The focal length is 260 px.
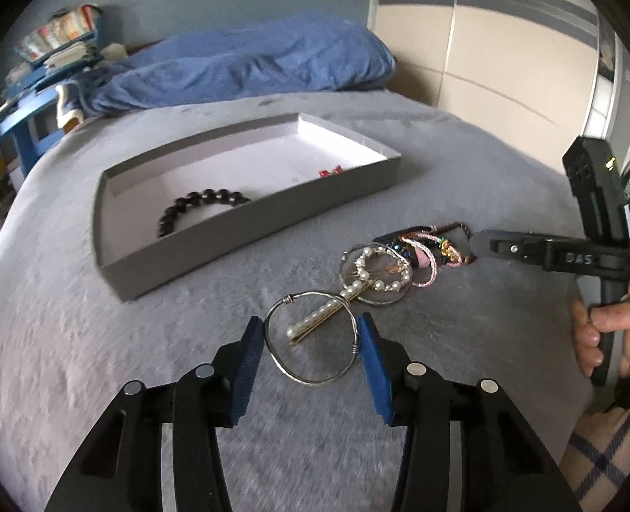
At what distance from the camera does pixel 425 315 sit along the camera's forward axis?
147mm

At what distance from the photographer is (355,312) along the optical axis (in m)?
0.149

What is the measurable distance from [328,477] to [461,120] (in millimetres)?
927

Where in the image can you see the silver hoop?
[311, 338]

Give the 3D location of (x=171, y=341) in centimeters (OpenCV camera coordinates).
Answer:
(-8.3, 4.9, 12.4)

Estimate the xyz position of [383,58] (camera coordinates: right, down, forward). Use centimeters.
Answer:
(28.7, -82.0, 79.9)

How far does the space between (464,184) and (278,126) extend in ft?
0.912

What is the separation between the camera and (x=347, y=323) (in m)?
0.143

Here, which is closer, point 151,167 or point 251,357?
point 251,357

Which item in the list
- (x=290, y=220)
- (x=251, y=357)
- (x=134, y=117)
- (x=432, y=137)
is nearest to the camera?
(x=251, y=357)

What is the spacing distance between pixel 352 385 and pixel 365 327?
36mm

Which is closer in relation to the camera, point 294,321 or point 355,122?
point 294,321

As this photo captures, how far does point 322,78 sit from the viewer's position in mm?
805

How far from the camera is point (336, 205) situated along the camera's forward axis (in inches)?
8.83

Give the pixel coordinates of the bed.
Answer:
[105,379]

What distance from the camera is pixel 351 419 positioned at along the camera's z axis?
0.102m

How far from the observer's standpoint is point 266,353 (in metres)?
0.126

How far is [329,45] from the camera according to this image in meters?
0.766

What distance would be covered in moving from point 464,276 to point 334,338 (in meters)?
0.116
